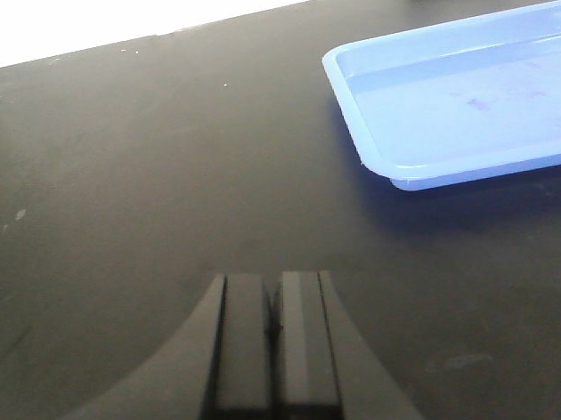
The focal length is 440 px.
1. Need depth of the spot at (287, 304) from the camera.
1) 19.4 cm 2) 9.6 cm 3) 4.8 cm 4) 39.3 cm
2
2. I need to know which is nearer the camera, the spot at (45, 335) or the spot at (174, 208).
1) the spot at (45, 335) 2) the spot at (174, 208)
1
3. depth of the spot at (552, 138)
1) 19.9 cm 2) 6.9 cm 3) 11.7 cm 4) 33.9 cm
4
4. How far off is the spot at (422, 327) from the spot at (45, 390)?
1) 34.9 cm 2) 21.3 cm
2
